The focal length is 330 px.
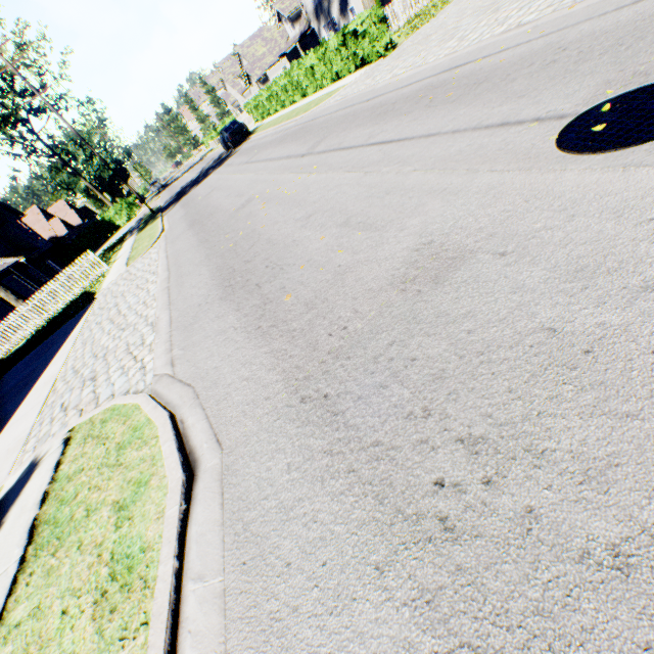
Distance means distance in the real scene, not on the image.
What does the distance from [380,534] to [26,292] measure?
37465mm

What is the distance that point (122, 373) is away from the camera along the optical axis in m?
5.64

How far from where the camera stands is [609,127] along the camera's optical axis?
305 centimetres

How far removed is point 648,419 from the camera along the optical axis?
1.50 metres

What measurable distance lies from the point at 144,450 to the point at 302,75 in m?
23.6

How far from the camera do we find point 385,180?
16.7ft

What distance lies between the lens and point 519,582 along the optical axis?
1376mm

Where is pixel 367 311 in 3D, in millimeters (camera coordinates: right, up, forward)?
(394, 154, 3189)

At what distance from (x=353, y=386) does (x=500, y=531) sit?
134 cm

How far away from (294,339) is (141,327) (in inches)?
192

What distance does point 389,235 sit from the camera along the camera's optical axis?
154 inches

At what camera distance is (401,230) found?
3.84 metres

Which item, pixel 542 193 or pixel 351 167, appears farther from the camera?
pixel 351 167

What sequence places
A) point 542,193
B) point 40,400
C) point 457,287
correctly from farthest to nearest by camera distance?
point 40,400, point 542,193, point 457,287

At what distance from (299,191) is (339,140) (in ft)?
7.90

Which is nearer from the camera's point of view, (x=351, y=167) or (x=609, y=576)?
(x=609, y=576)

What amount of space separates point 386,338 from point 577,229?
5.39 feet

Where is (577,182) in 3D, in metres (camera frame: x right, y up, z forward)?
(2.14, 1.23, 2.79)

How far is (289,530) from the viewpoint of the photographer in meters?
2.08

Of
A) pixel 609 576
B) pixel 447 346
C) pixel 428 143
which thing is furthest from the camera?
pixel 428 143

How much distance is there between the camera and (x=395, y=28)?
20.8m

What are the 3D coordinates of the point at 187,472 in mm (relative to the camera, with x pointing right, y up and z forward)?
(-1259, -1314, 2951)

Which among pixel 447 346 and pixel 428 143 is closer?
pixel 447 346
